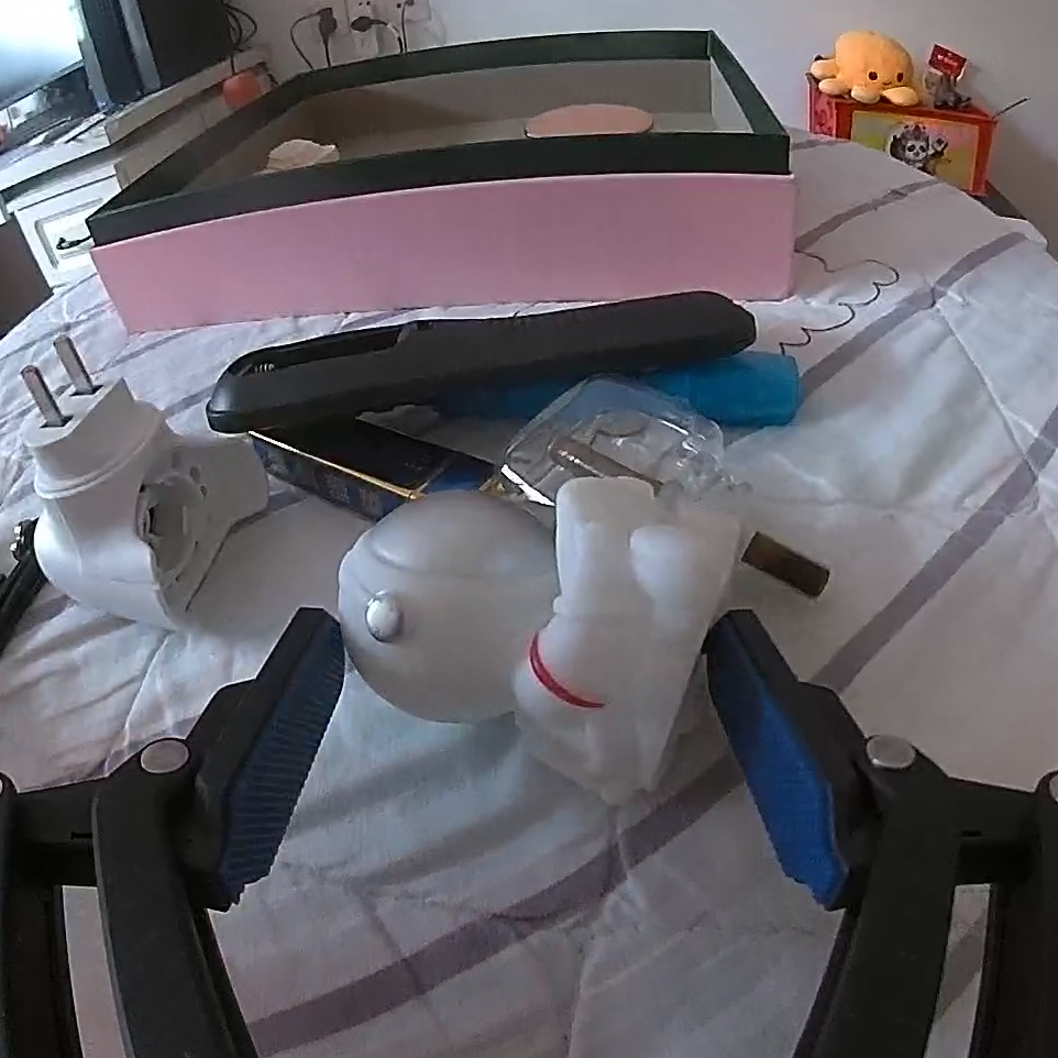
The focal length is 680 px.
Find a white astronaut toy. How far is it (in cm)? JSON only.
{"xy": [458, 627], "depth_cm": 10.5}
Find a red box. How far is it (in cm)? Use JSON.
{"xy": [947, 145], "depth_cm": 93.0}
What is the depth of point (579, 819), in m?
0.10
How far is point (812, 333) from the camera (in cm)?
19.8
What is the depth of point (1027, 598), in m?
0.12
